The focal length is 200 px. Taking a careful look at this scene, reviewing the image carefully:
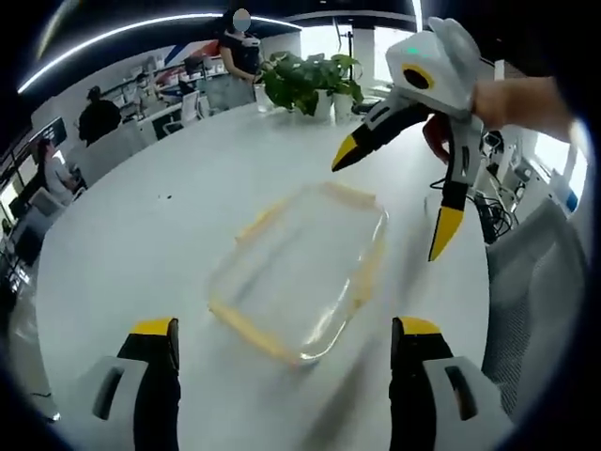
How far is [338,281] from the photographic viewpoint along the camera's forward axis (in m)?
0.213

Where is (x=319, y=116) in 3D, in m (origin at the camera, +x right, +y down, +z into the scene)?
(0.084, -0.388, 0.622)

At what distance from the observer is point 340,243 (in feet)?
0.819

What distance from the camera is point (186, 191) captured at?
369mm

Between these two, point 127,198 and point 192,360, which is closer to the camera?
point 192,360

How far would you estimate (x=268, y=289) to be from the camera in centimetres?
21.1

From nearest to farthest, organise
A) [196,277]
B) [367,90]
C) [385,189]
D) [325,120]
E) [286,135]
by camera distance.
[196,277], [385,189], [286,135], [325,120], [367,90]

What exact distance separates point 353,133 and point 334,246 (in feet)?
0.469

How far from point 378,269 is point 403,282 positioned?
35 mm

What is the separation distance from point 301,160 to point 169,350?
16.03 inches

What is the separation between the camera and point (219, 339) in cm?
17.1

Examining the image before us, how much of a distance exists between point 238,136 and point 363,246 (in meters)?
0.519

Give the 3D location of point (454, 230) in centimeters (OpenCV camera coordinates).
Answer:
(13.6, 0.3, 13.2)

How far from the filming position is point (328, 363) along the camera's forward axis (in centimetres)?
15.2

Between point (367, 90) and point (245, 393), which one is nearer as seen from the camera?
point (245, 393)

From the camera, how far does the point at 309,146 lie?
1.520 feet

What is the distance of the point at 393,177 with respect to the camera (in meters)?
0.356

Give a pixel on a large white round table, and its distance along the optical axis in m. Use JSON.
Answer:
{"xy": [141, 244], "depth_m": 0.270}
